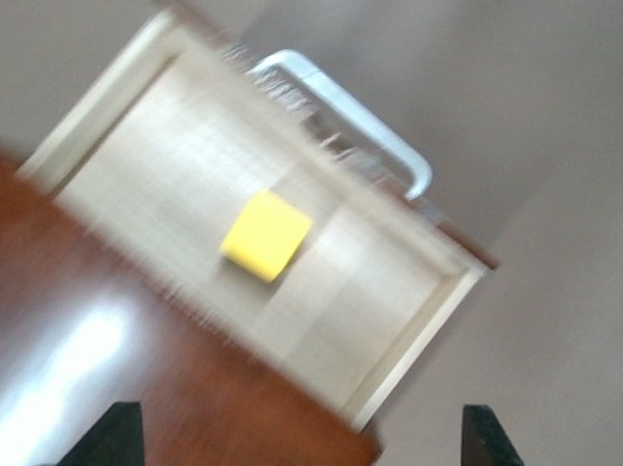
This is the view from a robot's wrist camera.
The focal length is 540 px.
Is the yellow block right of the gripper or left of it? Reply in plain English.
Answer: For the yellow block, it's left.
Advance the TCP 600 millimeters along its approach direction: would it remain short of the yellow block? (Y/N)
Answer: N
